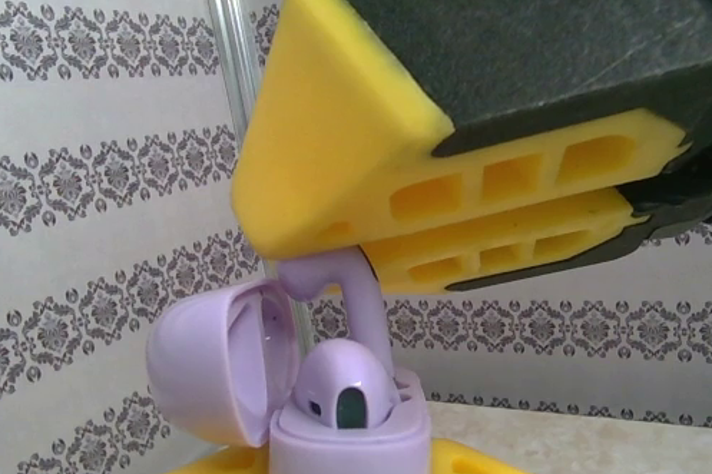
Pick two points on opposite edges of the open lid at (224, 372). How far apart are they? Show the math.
Physical size ≈ 2.0 cm
Edges: (211, 291), (237, 446)
Size in the image = √((237 - 211)² + (446 - 291)²) = 157 px
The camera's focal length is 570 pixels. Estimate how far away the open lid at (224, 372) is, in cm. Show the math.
Depth = focal length × physical size / size in the image = 570 × 2.0 / 157 = 7.3 cm
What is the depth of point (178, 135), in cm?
67.7
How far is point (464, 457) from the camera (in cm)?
7.8
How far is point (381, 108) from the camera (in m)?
0.066
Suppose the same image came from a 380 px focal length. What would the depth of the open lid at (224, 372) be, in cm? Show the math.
Depth = focal length × physical size / size in the image = 380 × 2.0 / 157 = 4.8 cm
